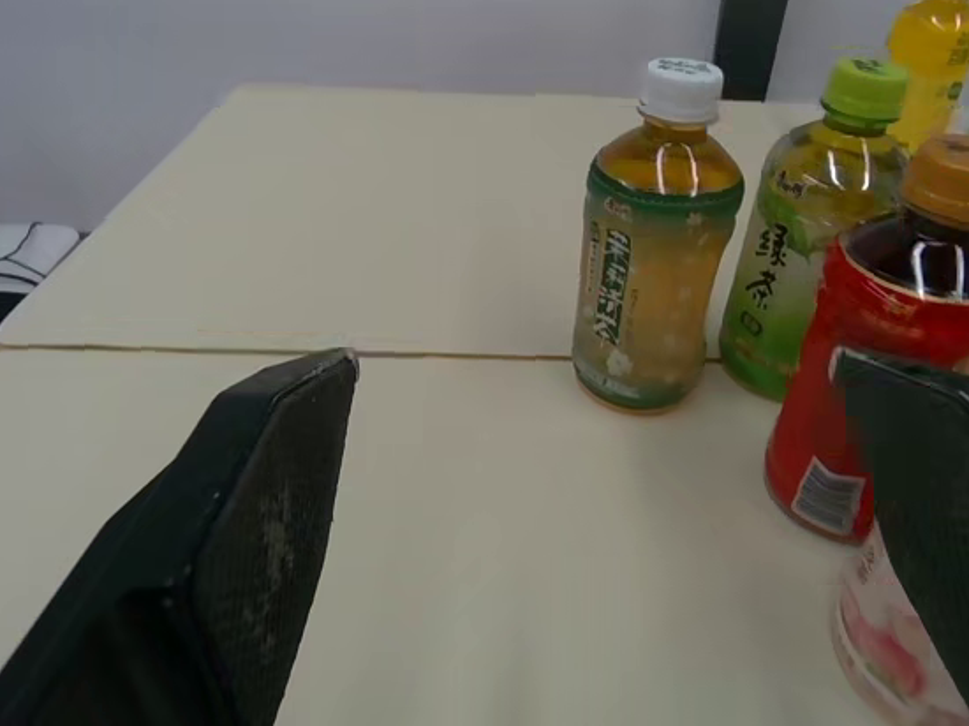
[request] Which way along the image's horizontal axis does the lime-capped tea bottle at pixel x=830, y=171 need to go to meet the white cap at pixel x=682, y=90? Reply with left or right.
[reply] left
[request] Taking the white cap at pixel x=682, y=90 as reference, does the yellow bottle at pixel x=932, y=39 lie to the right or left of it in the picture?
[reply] right
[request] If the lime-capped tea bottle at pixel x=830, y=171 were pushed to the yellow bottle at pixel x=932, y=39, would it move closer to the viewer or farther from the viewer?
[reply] farther
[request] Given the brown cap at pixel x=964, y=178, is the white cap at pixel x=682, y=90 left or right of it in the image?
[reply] left
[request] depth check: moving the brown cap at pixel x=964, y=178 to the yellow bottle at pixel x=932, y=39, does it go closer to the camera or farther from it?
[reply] farther
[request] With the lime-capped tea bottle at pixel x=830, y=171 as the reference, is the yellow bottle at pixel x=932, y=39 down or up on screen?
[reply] up
